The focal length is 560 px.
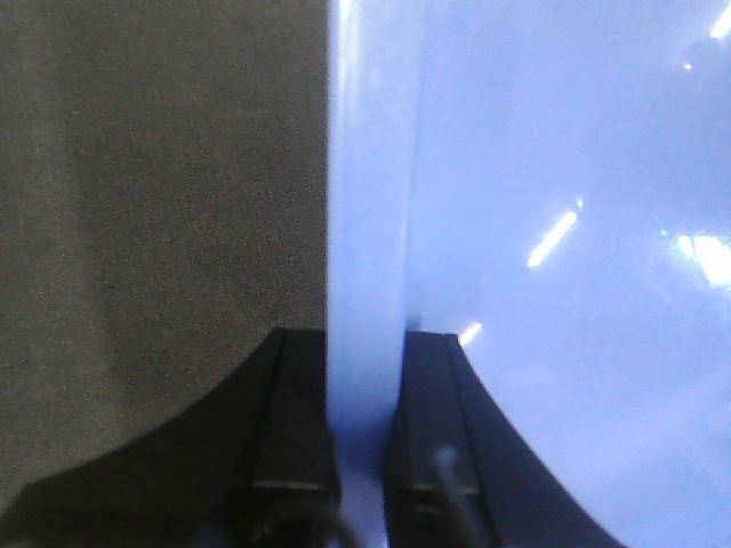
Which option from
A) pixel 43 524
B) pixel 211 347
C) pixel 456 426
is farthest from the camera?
pixel 211 347

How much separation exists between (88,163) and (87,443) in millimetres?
164

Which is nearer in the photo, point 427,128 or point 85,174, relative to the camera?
point 427,128

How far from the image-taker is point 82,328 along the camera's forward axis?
32.0 centimetres

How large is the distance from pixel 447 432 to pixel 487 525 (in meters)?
0.02

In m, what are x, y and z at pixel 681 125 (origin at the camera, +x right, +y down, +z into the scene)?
(0.090, -0.034, 0.155)

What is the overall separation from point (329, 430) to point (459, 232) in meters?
0.09

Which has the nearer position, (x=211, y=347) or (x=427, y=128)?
(x=427, y=128)

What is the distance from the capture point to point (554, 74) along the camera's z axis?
0.487 feet

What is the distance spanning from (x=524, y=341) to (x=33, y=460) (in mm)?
275

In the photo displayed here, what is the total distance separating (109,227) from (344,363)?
0.949ft

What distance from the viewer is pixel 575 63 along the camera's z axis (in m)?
0.15

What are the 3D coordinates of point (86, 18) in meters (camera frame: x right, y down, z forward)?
(-0.170, -0.148, 0.364)

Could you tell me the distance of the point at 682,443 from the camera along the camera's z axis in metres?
0.19

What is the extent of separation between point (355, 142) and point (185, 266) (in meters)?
0.28

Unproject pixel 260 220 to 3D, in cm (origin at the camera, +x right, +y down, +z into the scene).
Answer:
(-5.7, -1.8, 35.2)

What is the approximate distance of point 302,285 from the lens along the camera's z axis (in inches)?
13.56

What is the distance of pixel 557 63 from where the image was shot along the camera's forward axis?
0.484ft

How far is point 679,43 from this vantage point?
0.15 meters

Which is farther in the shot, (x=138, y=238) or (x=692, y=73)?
(x=138, y=238)

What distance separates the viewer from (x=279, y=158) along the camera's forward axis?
1.195ft

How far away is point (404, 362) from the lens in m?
0.09

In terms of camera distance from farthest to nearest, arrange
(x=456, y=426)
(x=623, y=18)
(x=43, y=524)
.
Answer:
1. (x=623, y=18)
2. (x=456, y=426)
3. (x=43, y=524)
